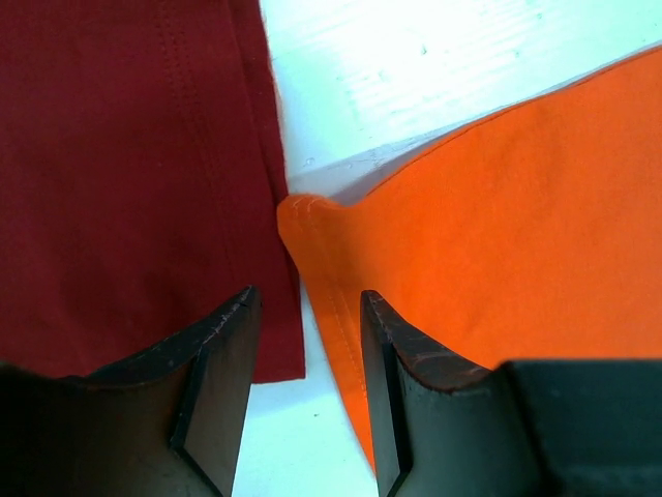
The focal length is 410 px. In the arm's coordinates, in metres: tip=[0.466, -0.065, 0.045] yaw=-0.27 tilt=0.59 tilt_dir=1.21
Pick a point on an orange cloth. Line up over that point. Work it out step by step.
Orange cloth: at (511, 242)
Where the gripper would land: (307, 275)
Offset right in the picture: about 0.088 m
Offset up in the picture: about 0.012 m
Picture right, in the arm's axes = (cos(yaw), sin(yaw)) = (cos(-0.27), sin(-0.27)) = (0.964, -0.267)
Picture up, in the arm's axes = (-sin(yaw), cos(yaw)) = (0.267, 0.964)
Move = offset right * picture right + offset up * picture up = 0.088 * (0.964, -0.267) + 0.012 * (0.267, 0.964) = (0.088, -0.012) m
Goal = tip + move = (0.466, -0.065) + (0.088, -0.012) = (0.554, -0.077) m
Length of the move = sqrt(0.088^2 + (-0.012)^2) = 0.089 m
Lined up before the move (within 0.02 m)? 0.089 >= 0.02, so no
